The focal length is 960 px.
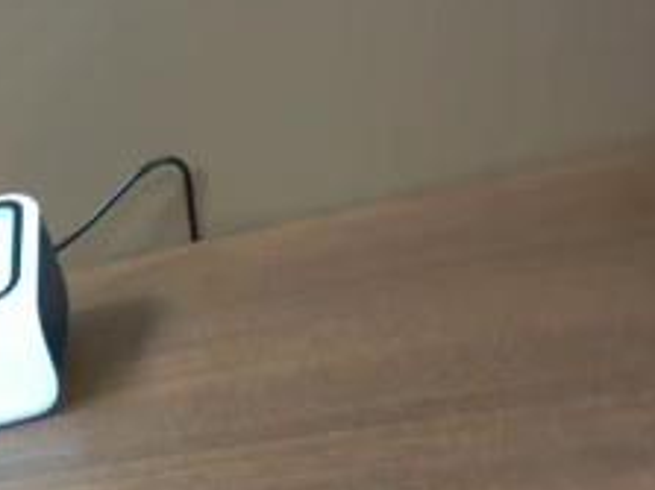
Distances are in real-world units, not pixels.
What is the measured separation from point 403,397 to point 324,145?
0.726ft

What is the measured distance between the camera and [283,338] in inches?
19.61

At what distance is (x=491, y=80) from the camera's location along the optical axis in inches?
23.35

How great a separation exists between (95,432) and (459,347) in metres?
0.178

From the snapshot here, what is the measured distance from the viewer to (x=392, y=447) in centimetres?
40.2

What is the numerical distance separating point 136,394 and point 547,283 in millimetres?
209

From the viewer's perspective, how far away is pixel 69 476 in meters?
0.429

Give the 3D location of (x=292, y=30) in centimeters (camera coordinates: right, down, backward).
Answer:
(-2.3, -12.7, -57.5)

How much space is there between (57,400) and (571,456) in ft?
0.852

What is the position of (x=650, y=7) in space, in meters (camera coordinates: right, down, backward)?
(0.173, -0.131, -0.577)

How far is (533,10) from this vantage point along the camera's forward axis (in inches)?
22.62

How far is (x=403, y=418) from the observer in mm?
417

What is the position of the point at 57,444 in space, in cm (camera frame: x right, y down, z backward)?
(-13.4, 9.9, -45.5)

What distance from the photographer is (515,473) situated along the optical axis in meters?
0.374

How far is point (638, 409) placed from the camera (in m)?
0.394

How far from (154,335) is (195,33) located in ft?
0.605

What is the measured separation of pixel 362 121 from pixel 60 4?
0.198 m

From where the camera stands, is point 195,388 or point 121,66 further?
point 121,66

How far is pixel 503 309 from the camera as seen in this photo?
1.561ft
